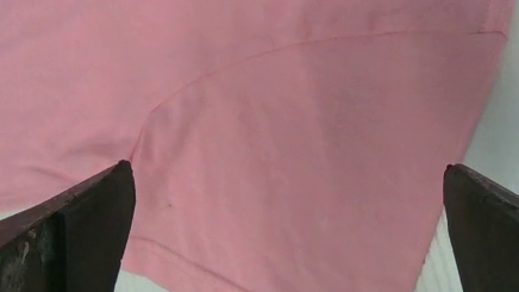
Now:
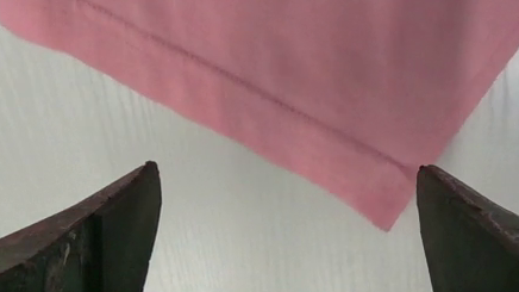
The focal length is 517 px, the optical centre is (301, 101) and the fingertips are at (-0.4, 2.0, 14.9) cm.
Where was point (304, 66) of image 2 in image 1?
[288, 280]
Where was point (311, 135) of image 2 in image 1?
out of view
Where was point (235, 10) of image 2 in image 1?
[242, 244]
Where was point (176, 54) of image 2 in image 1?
[209, 275]
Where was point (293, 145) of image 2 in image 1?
out of view
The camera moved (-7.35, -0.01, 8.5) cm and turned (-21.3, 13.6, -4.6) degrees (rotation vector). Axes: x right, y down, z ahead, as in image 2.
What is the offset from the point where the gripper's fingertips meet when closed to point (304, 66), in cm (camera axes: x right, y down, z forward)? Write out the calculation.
In image 1: (288, 280)
Lens distortion: small
With the camera's turn undone = (288, 280) rotated by (21.3, -13.6, 4.6) degrees = (158, 77)
Parallax in x = 158 - 304 = -146 px
Pixels from centre = 158 - 301 = -143 px
Depth = (focal length * move right - pixels from centre * move ahead) / parallax = (517 * (-7.35) - (-143) * 8.5) / (-146) = (-3799.95 - (-1215.5)) / (-146) = -2584.45 / (-146) = 17.7 cm
Right of the camera = (x - centre x) * depth / focal length = (304 - 301) * 17.7 / 517 = 0.1 cm
Down from the camera = (y - centre y) * depth / focal length = (66 - 101) * 17.7 / 517 = -1.2 cm
Offset = (right, down, depth) - fingertips = (0.1, -1.2, 17.7) - (-0.4, 2.0, 14.9) = (0.5, -3.2, 2.8) cm
Would the fingertips close on that exact spot? no
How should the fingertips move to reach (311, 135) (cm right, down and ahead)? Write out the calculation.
In image 1: out of view, so can't triangulate
Depth by eye: about 18.8 cm
Right of the camera = (x - centre x) * depth / focal length = (311 - 301) * 18.8 / 517 = 0.4 cm
Down from the camera = (y - centre y) * depth / focal length = (135 - 101) * 18.8 / 517 = 1.2 cm
Offset = (right, down, depth) - fingertips = (0.4, 1.2, 18.8) - (-0.4, 2.0, 14.9) = (0.8, -0.8, 3.9) cm
Would the fingertips close on that exact spot? no
